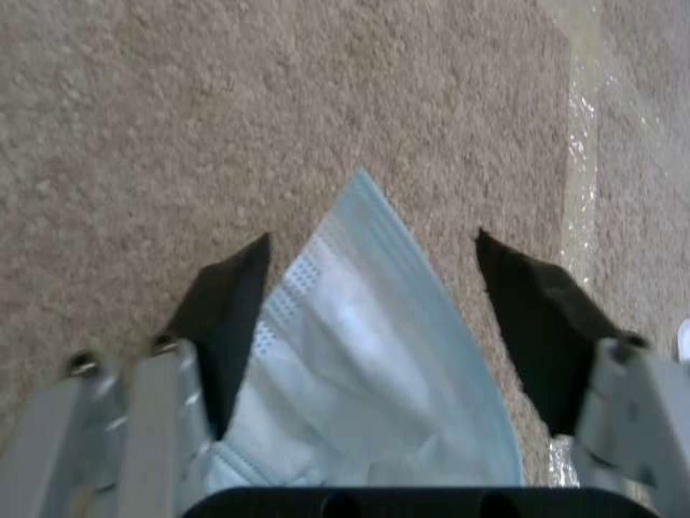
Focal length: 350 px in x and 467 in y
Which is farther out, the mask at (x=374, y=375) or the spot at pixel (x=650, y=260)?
That would be the spot at pixel (x=650, y=260).
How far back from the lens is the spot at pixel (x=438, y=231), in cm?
Maybe 17.9 cm.
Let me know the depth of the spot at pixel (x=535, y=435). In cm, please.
I'd say 19.8 cm.
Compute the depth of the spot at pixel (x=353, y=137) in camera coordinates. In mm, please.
158 mm, roughly.
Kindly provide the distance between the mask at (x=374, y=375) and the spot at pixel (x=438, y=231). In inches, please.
Around 2.7 in.
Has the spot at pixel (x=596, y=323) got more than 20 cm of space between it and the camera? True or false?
false
